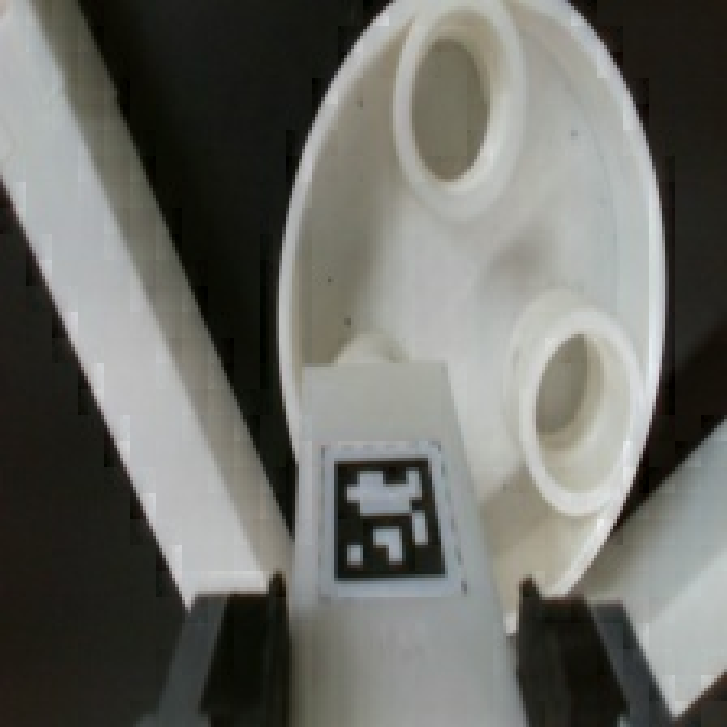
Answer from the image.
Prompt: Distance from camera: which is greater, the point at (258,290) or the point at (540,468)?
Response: The point at (258,290).

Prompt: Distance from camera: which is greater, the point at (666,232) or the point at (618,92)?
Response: The point at (666,232).

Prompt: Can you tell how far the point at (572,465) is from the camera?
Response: 14.5 centimeters.

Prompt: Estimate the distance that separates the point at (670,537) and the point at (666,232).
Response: 5.3 centimeters.

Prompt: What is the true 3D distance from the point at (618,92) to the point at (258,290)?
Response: 10.6 centimeters.

